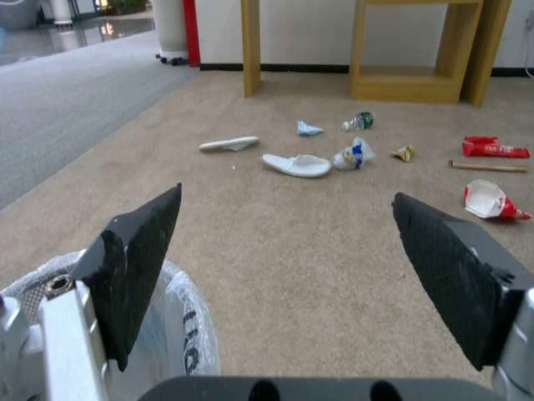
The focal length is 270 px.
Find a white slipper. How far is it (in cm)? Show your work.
Pixel: (306, 166)
Opposite edges: (269, 165), (331, 166)
Apparent size = √((331 - 269)² + (166 - 165)²) = 62 px
True size ≈ 22.7 cm
Depth = focal length × true size / apparent size = 270 × 22.7 / 62 = 98.9 cm
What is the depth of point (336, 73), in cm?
212.9
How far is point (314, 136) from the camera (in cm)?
125.1
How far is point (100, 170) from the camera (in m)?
1.060
